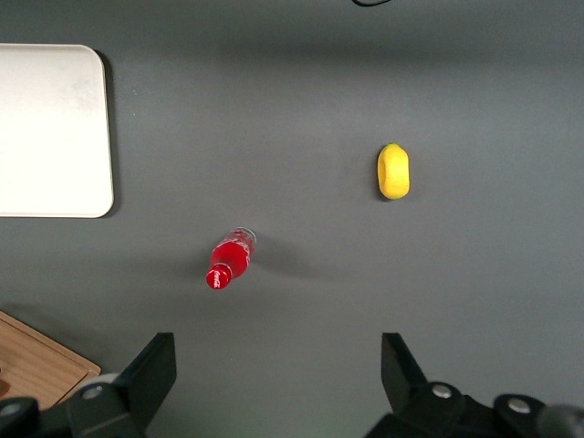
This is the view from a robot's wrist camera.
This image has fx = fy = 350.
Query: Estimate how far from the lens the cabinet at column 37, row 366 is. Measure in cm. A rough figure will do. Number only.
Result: 56
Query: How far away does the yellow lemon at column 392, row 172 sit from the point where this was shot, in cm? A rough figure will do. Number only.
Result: 53
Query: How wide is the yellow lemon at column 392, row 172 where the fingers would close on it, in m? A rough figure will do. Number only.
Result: 0.05
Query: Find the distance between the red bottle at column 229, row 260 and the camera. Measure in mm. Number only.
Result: 447
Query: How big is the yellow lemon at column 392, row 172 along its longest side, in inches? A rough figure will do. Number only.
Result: 3
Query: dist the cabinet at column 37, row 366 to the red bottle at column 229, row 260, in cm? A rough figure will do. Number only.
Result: 40
